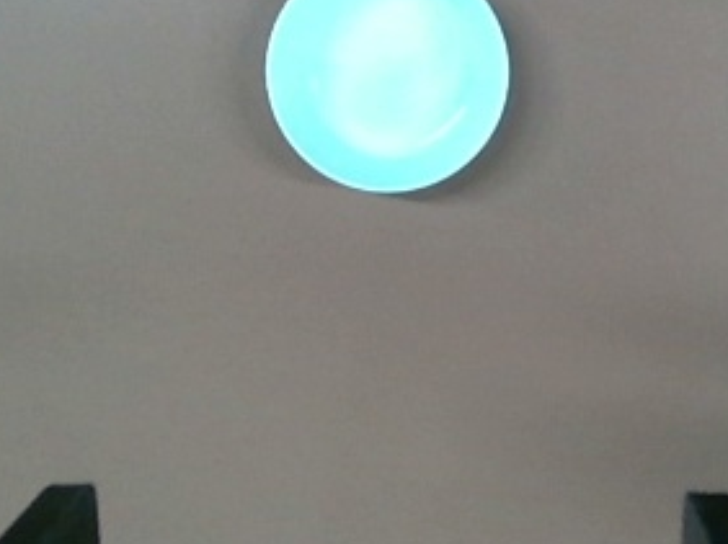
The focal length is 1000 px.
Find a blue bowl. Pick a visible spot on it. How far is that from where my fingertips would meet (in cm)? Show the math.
Where the fingertips would meet: at (400, 514), depth ≈ 16.4 cm
Blue bowl: at (385, 70), depth ≈ 52.8 cm
Forward = object depth - fingertip depth = 52.8 - 16.4 = 36.4 cm
Right of the fingertips ≈ -3.1 cm
Down from the fingertips ≈ -10.2 cm
Straight-line distance = √(forward² + right² + down²) = √(36.4² + (-3.1)² + (-10.2)²) = 37.9 cm
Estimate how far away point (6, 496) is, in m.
0.56
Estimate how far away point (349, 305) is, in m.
0.55
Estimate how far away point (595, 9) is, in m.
0.53
